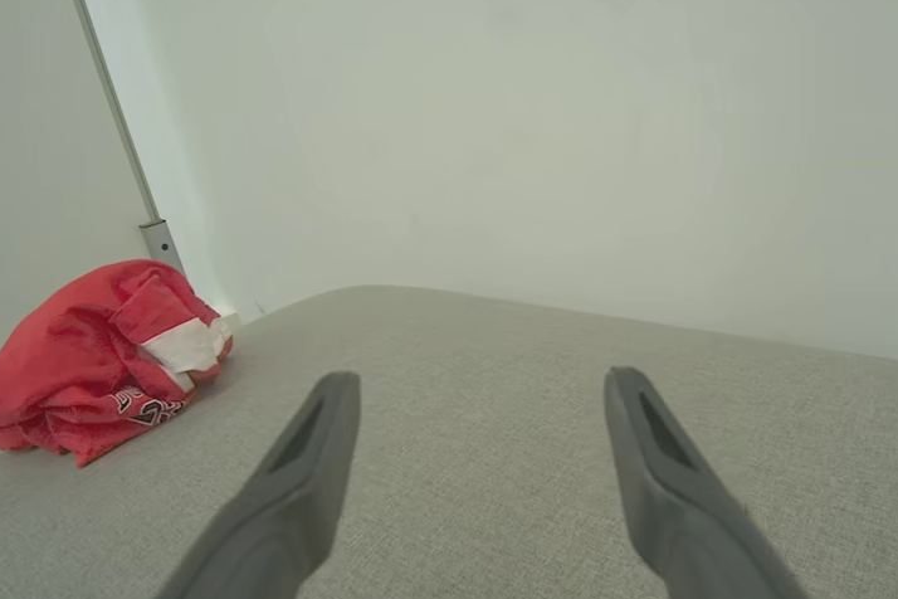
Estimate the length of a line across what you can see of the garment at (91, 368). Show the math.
True size ≈ 10.3 cm
Opposite edges: (41, 306), (142, 431)
Apparent size = √((142 - 41)² + (431 - 306)²) = 161 px
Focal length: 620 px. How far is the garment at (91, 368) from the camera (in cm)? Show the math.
Distance = focal length × true size / apparent size = 620 × 10.3 / 161 = 39.7 cm
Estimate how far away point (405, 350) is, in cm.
48.1
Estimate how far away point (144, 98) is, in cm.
105.2
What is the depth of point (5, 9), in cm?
87.3
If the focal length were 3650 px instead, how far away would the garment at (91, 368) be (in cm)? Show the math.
Distance = focal length × true size / apparent size = 3650 × 10.3 / 161 = 233.5 cm
